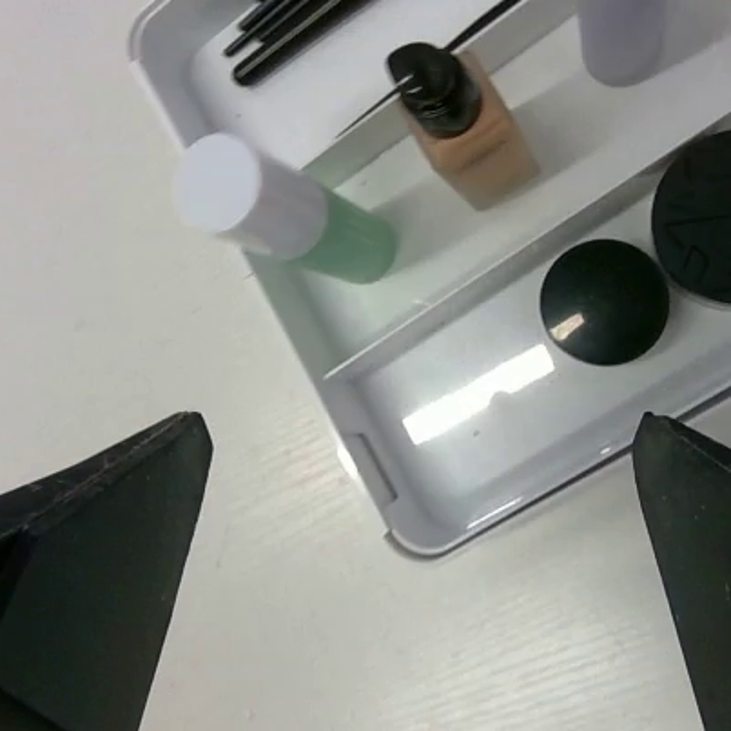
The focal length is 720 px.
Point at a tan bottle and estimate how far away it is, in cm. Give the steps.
Location: (461, 122)
Edge pixels: (420, 142), (498, 96)
Size in pixels = sqrt((498 - 420)^2 + (142 - 96)^2) = 91 px
True size ≈ 2.9 cm
Depth = focal length * true size / size in pixels = 720 * 2.9 / 91 = 22.9 cm
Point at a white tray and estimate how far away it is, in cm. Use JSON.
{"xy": [461, 418], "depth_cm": 29.8}
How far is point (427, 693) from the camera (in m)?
0.298
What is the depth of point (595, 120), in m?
0.289
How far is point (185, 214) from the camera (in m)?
0.208
